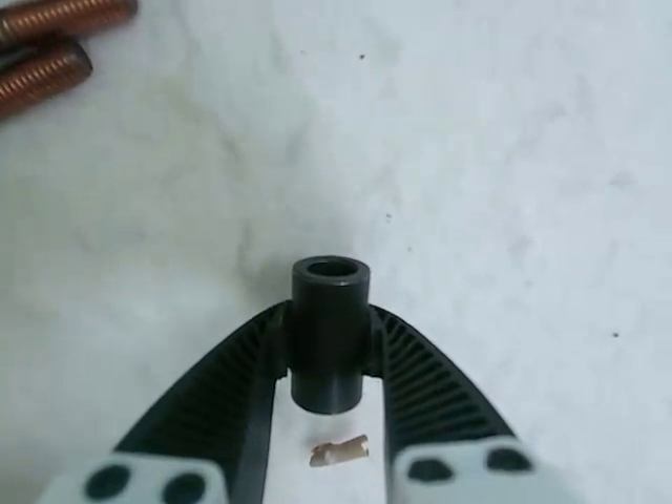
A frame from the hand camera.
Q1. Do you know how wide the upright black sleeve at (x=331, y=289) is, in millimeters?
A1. 21 mm

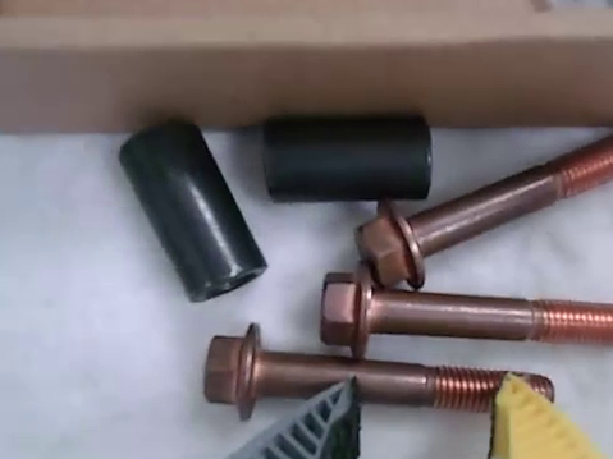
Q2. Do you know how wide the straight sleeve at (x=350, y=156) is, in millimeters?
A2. 23 mm

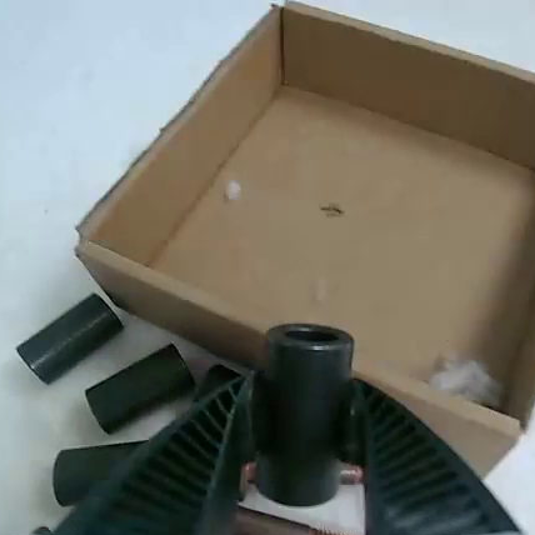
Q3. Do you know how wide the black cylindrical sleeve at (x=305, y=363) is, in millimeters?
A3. 21 mm

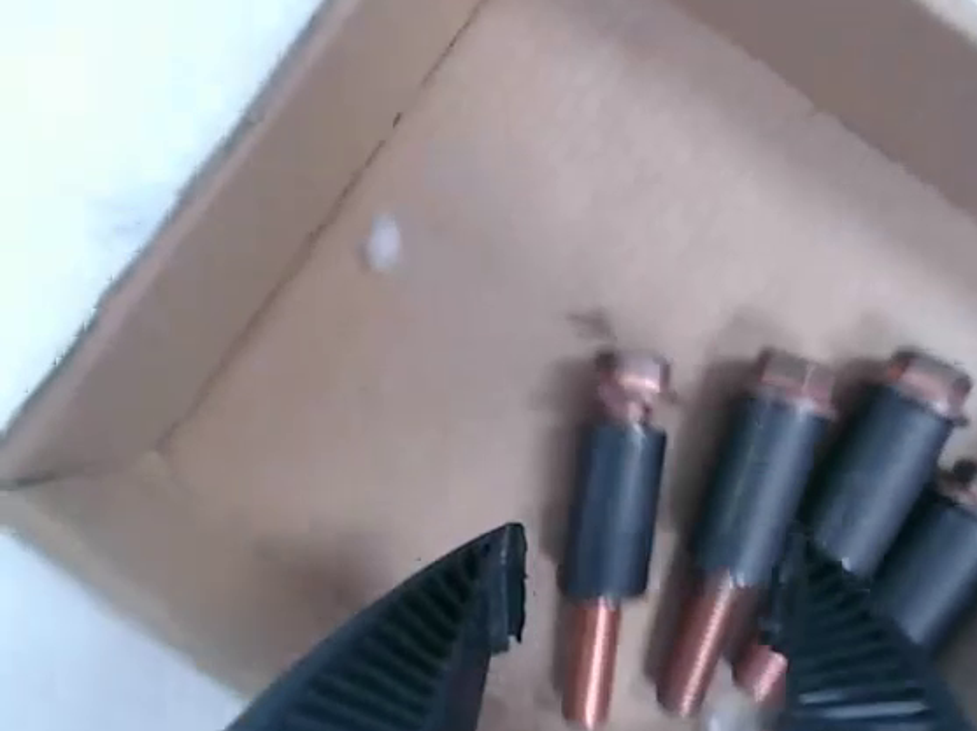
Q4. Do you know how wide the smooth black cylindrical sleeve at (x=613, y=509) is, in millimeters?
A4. 18 mm

